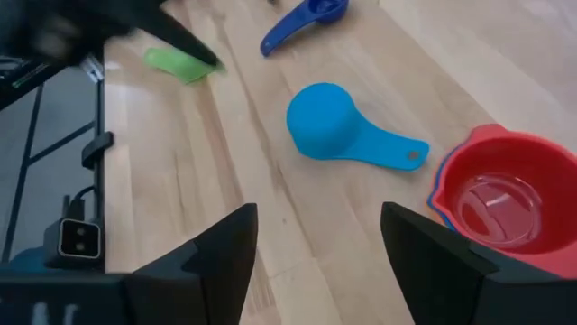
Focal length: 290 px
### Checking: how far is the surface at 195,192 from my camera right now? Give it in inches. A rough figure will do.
Roughly 13 inches

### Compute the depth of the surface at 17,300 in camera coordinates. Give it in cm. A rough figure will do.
Roughly 4 centimetres

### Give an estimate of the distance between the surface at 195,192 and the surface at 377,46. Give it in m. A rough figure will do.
Roughly 0.26 metres

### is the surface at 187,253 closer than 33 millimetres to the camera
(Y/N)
N

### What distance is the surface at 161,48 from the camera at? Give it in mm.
Roughly 475 millimetres

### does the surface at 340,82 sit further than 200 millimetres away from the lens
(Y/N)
Y

